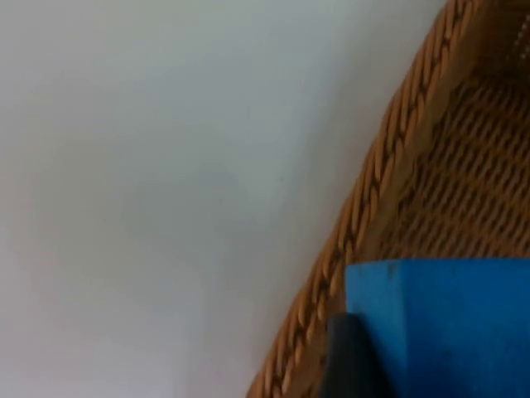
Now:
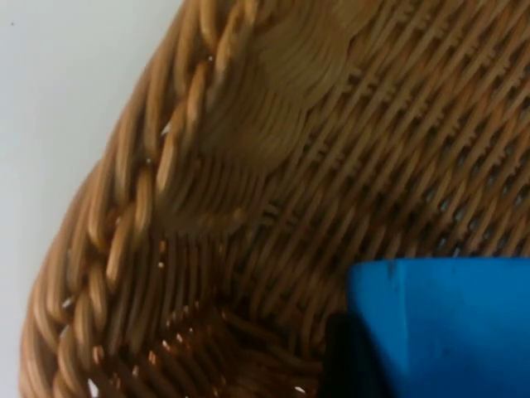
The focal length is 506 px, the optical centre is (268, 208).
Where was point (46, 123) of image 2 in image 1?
[196, 337]
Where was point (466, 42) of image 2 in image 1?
hidden
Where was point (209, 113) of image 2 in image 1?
[304, 359]
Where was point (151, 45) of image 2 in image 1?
[251, 288]
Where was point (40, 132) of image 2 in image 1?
[192, 343]
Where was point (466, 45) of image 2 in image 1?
hidden
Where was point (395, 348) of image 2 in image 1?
moved
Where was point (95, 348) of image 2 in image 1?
out of view
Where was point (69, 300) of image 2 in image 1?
out of view
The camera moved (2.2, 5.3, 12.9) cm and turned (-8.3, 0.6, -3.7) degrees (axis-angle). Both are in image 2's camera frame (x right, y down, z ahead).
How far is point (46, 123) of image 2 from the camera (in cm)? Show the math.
Same point in image 1: (196, 337)
Lens distortion: small
Corrected for the turn = (196, 337) rotated by (8.3, -0.6, 3.7) degrees = (187, 256)
Shift in x = 187 - 46 = 141 px
Pixels from centre = 187 - 268 = -81 px
Depth = (focal length × move right - pixels from centre × move ahead) / shift = (506 × 2.2 - (-81) × 12.9) / 141 = (1113.2 - (-1044.9)) / 141 = 2158.1 / 141 = 15.3 cm
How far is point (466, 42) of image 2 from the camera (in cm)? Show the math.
Same point in image 1: hidden, so can't triangulate
Depth ≈ 15.4 cm
